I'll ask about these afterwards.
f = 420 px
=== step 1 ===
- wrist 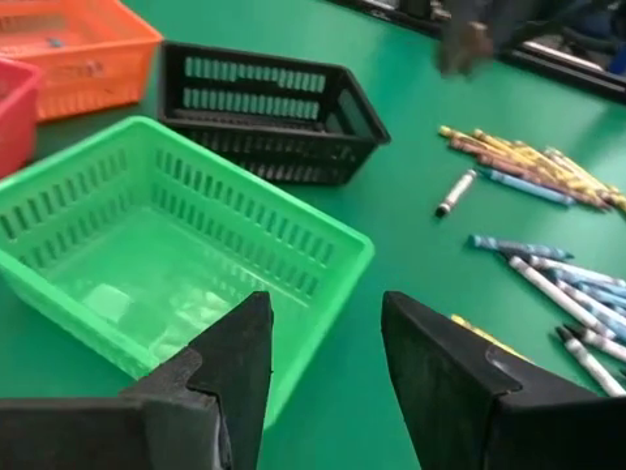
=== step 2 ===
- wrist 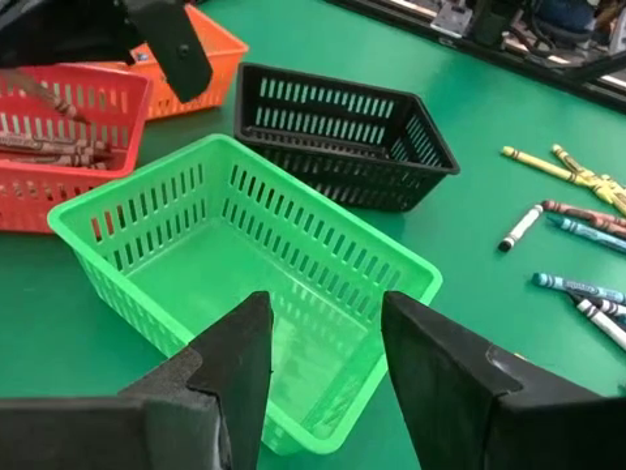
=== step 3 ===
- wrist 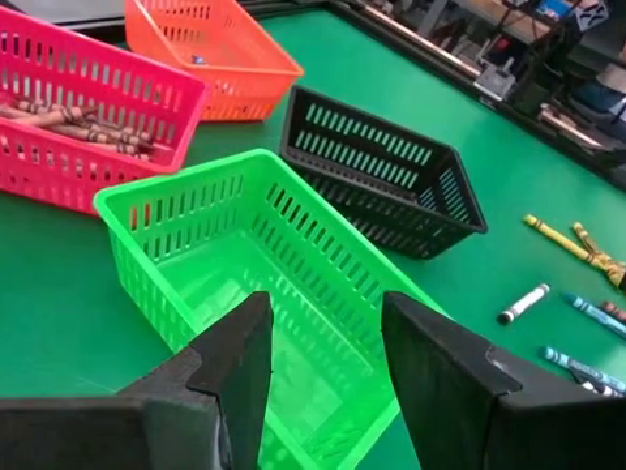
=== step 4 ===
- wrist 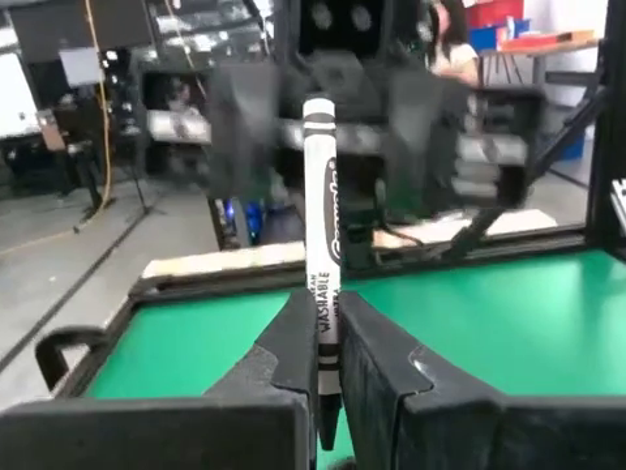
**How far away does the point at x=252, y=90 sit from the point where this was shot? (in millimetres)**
195

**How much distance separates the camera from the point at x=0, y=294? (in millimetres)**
2644

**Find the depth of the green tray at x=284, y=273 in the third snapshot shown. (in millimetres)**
279

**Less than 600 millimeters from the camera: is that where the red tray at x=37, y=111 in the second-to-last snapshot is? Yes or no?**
Yes

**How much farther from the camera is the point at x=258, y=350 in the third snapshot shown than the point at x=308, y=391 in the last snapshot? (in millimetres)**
23

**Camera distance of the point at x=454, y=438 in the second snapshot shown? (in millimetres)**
71

